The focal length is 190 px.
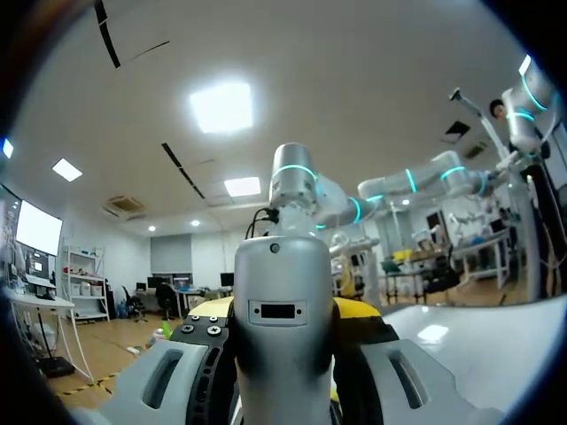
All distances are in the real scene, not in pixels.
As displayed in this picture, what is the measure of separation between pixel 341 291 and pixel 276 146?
11.630 ft

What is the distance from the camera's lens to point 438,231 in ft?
13.449

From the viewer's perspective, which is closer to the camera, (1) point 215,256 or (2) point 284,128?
(2) point 284,128

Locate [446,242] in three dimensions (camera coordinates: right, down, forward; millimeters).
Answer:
(4515, 657, 3886)

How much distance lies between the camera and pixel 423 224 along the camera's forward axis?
4703mm

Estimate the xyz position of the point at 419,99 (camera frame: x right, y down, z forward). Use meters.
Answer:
(1.727, -1.571, 1.628)

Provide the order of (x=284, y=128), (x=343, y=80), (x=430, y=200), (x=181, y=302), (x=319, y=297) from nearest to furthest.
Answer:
(x=319, y=297) < (x=343, y=80) < (x=284, y=128) < (x=181, y=302) < (x=430, y=200)

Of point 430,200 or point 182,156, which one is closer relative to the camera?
point 182,156

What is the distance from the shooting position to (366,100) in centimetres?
176.2

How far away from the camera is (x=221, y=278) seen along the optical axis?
4.125m

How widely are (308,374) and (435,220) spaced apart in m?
6.401

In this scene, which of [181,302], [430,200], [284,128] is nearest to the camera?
[284,128]

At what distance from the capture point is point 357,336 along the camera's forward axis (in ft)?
0.205

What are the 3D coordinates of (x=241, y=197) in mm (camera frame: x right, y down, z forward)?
(-942, -447, 3716)

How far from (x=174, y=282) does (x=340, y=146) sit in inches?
198.05

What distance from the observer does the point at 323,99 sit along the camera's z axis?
5.776 feet

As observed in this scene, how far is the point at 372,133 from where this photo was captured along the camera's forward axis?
2339mm

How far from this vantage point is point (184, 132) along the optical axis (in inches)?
71.78

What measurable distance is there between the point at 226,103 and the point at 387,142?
2.440m

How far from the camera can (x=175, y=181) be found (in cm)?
271.7

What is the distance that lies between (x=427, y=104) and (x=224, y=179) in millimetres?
3395

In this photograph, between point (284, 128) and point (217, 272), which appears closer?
point (284, 128)

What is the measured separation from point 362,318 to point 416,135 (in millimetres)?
3378
